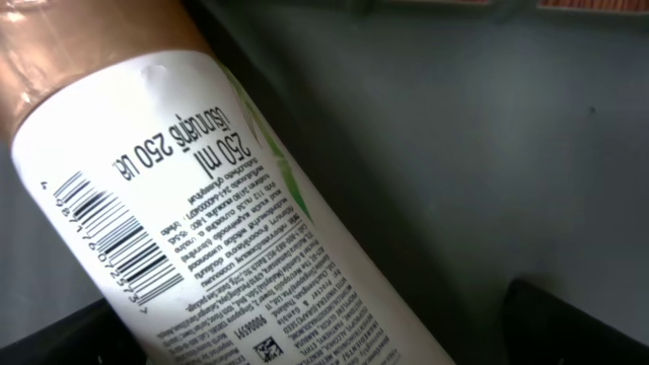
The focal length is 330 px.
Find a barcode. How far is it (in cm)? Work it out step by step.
Pixel: (129, 248)
Endpoints: (72, 176), (160, 293)
Span in pixels = √((160 − 72)² + (293 − 176)²) = 146 px
True span ≈ 2.8 cm
Distance from the camera = focal length × true span / span in pixels = 330 × 2.8 / 146 = 6.3 cm
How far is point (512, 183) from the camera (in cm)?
9.6
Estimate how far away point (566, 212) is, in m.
0.094
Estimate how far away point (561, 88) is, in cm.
9.4
